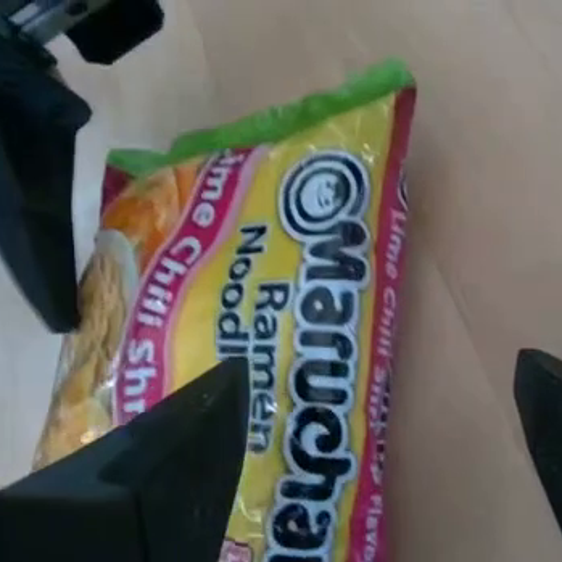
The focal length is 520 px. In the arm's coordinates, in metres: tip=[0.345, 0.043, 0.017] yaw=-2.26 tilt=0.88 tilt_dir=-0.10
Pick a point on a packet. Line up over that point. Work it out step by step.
Packet: at (268, 306)
Going straight down, the gripper lands at: (401, 383)
Error right in the image ≈ -0.023 m
Error up in the image ≈ 0.016 m
Image right, in the arm's axes = (cos(yaw), sin(yaw)) = (cos(-2.26), sin(-2.26)) = (-0.636, -0.772)
Image up, in the arm's axes = (-sin(yaw), cos(yaw)) = (0.772, -0.636)
Move = error right * image right + error up * image up = -0.023 * (-0.636, -0.772) + 0.016 * (0.772, -0.636) = (0.027, 0.008) m
New position = tip + move = (0.345, 0.043) + (0.027, 0.008) = (0.372, 0.051) m
Length of the move = sqrt(0.027^2 + 0.008^2) = 0.028 m
Lined up already (within 0.02 m)? 0.028 >= 0.02, so no
